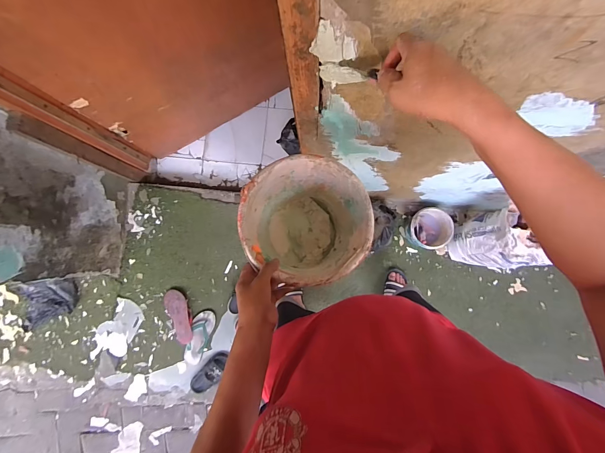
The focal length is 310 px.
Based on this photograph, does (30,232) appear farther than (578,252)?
Yes

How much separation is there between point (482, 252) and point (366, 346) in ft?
3.21

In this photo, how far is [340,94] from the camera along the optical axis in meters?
0.56

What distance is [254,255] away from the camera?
55.0 centimetres

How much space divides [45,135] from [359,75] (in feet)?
3.49

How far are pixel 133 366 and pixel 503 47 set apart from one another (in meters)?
1.85

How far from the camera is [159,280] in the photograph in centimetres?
150.2

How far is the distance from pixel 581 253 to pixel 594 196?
56 mm

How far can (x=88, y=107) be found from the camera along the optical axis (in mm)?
1050

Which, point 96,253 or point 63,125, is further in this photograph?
point 96,253

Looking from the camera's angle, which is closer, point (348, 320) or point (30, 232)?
point (348, 320)

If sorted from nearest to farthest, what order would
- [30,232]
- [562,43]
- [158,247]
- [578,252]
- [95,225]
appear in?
[578,252]
[562,43]
[30,232]
[95,225]
[158,247]

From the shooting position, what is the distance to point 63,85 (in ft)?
3.04

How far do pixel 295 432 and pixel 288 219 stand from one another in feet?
1.60

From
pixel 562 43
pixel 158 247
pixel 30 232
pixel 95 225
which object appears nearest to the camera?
pixel 562 43

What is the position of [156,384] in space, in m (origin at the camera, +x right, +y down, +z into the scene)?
(-0.728, 0.788, 1.550)

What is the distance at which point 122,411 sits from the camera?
161.4cm

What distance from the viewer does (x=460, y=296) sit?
55.47 inches

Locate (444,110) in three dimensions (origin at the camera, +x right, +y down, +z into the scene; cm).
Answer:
(13.9, -11.4, 30.4)

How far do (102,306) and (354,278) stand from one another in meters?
1.25

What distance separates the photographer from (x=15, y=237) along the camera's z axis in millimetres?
977

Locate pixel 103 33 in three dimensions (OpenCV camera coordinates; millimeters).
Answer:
(-548, -534, 857)

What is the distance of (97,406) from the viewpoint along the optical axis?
1.64 m
